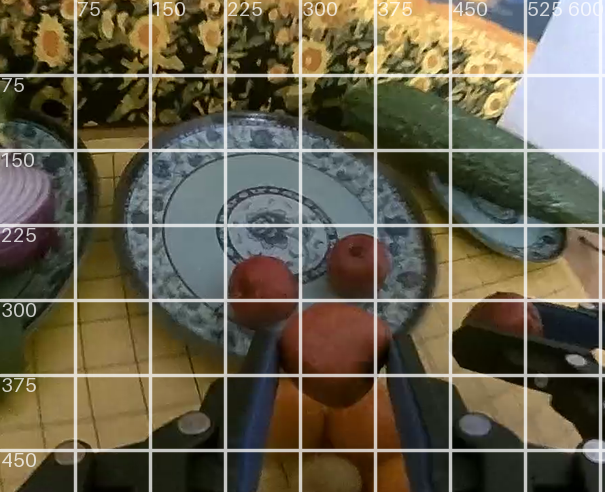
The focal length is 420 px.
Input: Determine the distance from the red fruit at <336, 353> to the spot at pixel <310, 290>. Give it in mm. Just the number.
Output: 100
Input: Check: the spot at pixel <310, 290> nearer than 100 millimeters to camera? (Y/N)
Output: N
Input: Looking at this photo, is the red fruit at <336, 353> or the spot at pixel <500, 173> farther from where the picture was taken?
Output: spot at pixel <500, 173>
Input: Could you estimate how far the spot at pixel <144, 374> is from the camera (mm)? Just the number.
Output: 164
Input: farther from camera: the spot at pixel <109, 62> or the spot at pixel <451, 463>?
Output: spot at pixel <109, 62>
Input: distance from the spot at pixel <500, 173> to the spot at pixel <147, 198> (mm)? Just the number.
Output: 230
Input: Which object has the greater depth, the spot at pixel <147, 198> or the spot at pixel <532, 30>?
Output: spot at pixel <532, 30>
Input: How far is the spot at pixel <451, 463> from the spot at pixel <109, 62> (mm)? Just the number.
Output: 263
